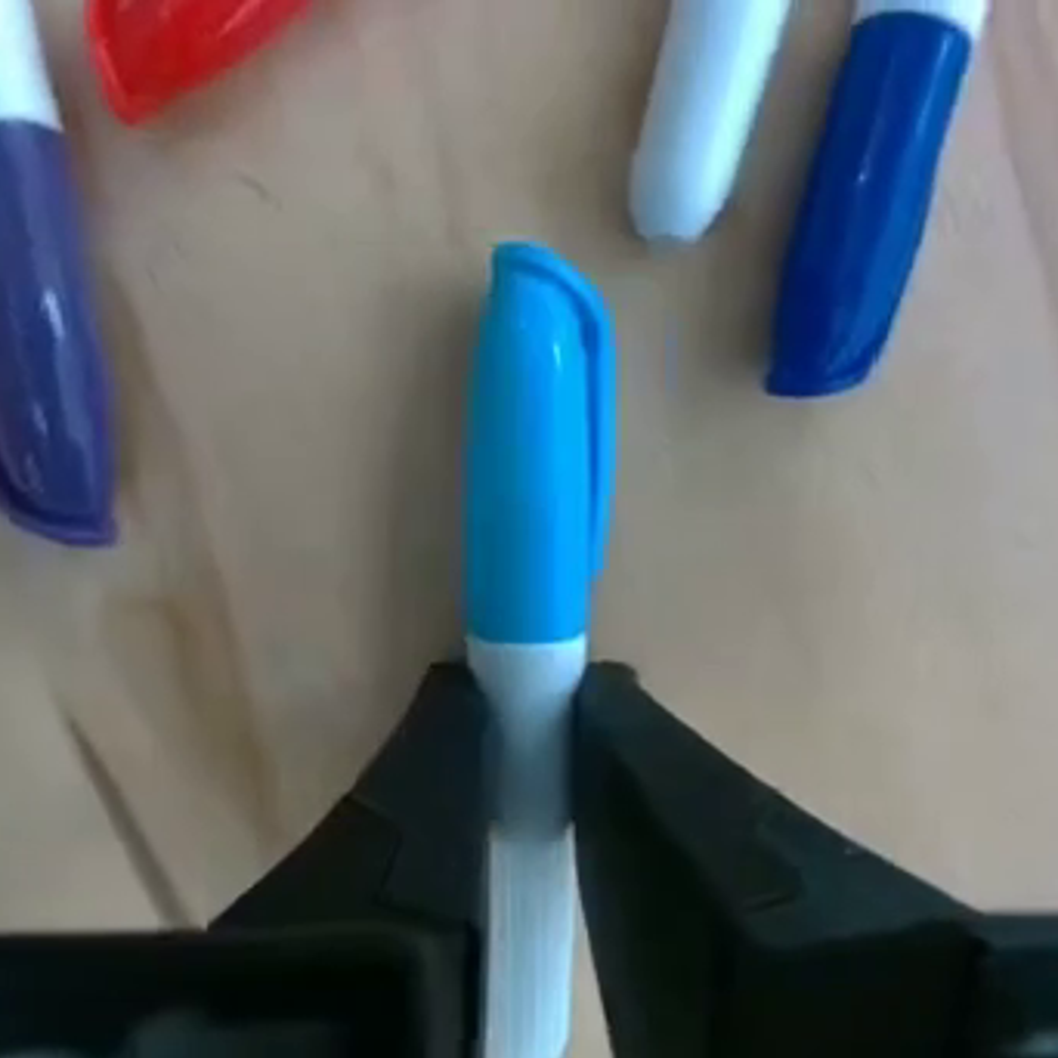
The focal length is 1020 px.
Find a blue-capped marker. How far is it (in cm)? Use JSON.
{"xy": [864, 211], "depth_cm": 9.7}
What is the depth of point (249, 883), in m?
0.108
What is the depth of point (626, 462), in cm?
10.8
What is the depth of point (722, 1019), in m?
0.064
